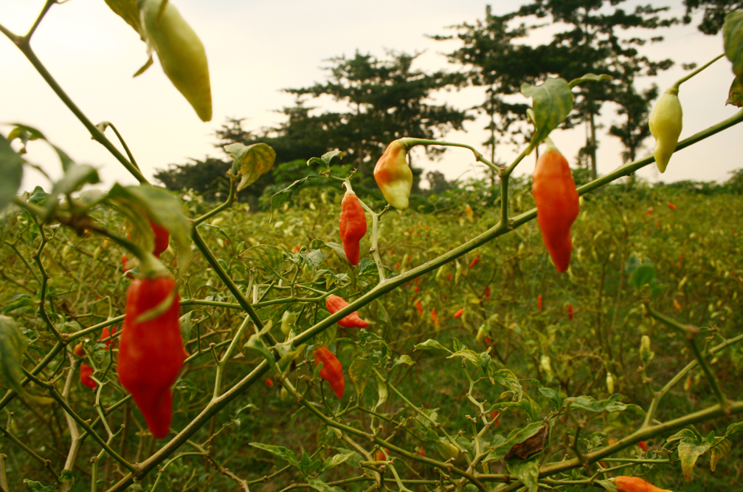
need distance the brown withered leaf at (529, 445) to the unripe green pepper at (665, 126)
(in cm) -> 17.6
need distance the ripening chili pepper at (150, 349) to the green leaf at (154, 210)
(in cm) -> 4.8
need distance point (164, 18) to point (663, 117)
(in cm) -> 23.1
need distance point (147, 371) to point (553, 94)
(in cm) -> 17.8
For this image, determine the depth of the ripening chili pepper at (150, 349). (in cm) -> 16.6
